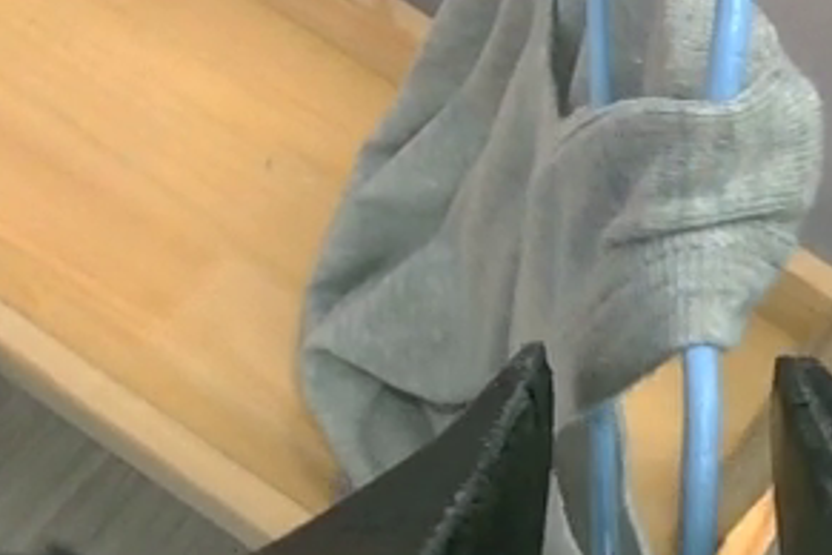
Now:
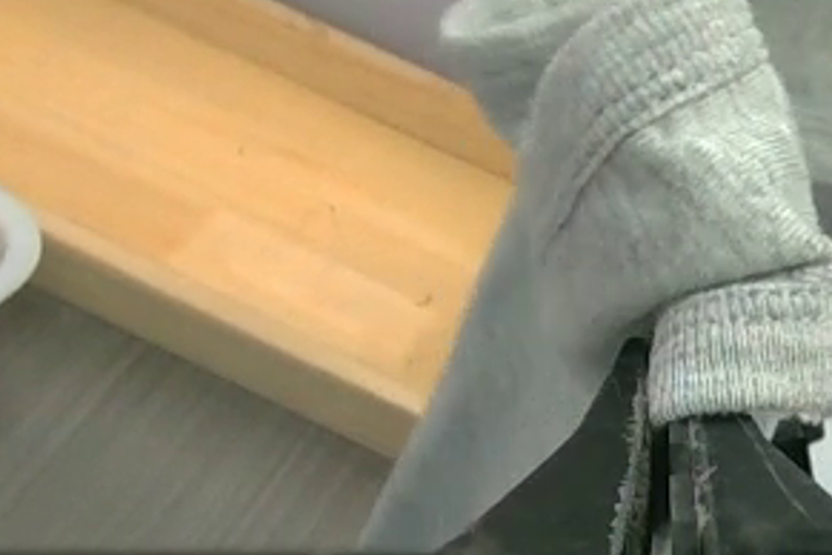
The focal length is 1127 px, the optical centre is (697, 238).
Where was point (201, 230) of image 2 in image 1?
[201, 286]
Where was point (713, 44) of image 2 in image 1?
moved
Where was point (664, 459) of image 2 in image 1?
on the gripper
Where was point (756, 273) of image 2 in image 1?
moved
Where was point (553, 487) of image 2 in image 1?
on the gripper
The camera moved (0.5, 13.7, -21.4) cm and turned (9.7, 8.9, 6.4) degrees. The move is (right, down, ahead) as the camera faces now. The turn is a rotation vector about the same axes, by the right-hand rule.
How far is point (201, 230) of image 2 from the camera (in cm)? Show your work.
Same point in image 1: (201, 286)
Lens distortion: small
Without the rotation = (201, 286) rotated by (-9.7, -8.9, -6.4) degrees = (-22, 566)
Shift in y = 566 - 230 = 336 px
Pixels from centre = 566 - 238 = 328 px
Depth = (focal length * move down - pixels from centre * move ahead) / shift = (1127 * 13.7 - 328 * (-21.4)) / 336 = (15439.9 - (-7019.2)) / 336 = 22459.1 / 336 = 66.8 cm
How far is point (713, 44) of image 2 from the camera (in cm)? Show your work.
Same point in image 1: it moved, so can't triangulate
Depth by eye ~ 14.3 cm
